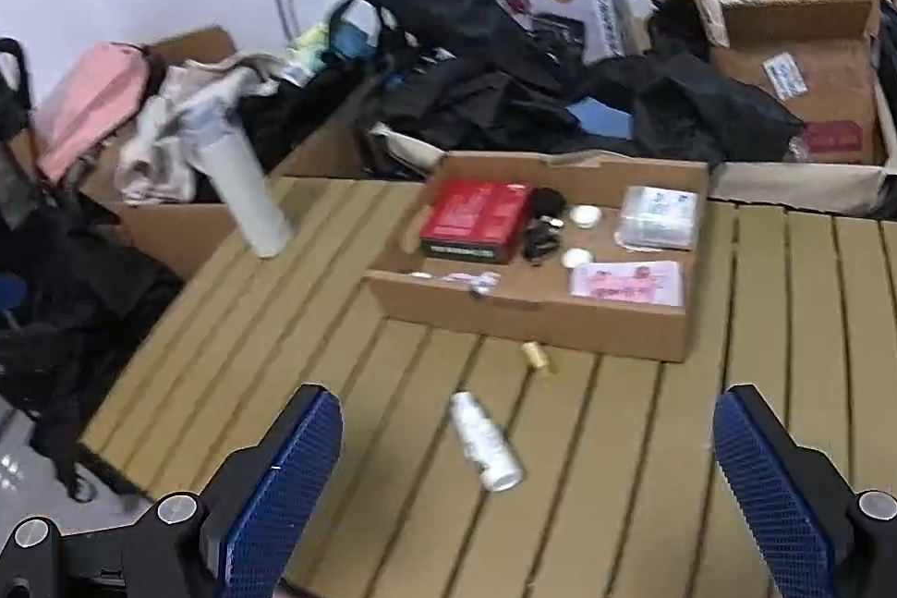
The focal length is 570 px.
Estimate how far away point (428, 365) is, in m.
0.535
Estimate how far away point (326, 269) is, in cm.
67.0
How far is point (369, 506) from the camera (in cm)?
43.0
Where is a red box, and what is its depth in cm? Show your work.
Position in the image: (473, 222)
Edge pixels: (426, 217), (524, 224)
Size in pixels = √((524 - 426)² + (224 - 217)²) = 98 px
Real size ≈ 11.5 cm
Depth = focal length × real size / size in pixels = 570 × 11.5 / 98 = 66.9 cm
